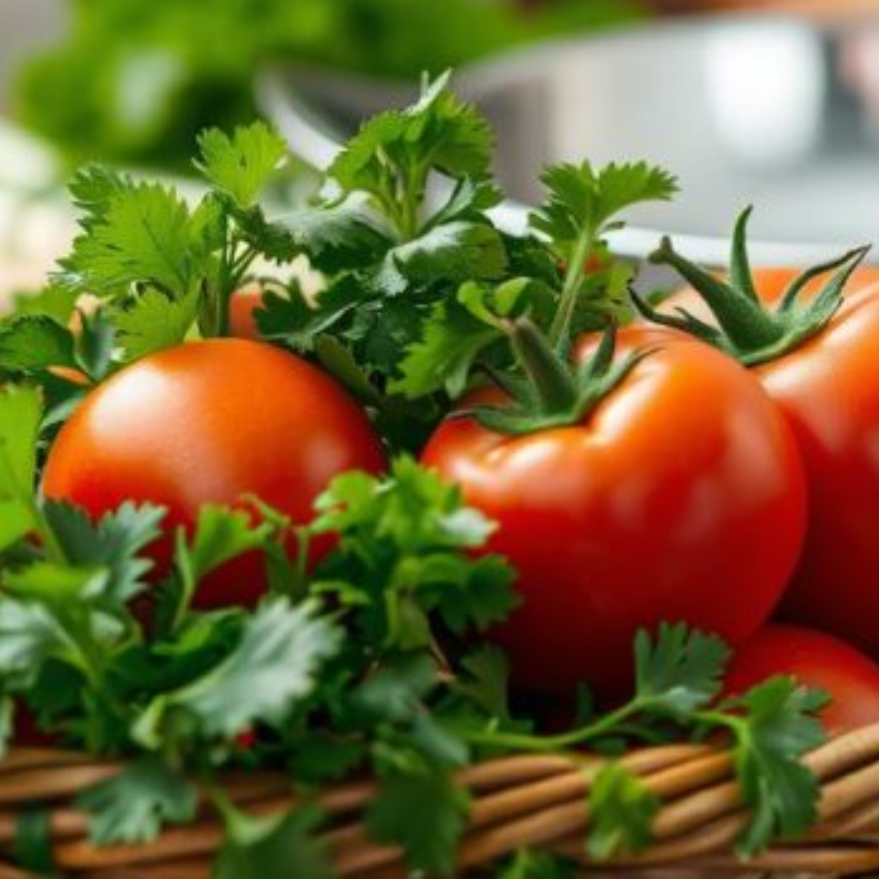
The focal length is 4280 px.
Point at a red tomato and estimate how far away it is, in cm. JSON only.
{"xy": [635, 515], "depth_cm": 70.6}
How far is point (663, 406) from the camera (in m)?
0.711
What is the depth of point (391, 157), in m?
0.744
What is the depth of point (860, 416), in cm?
73.4
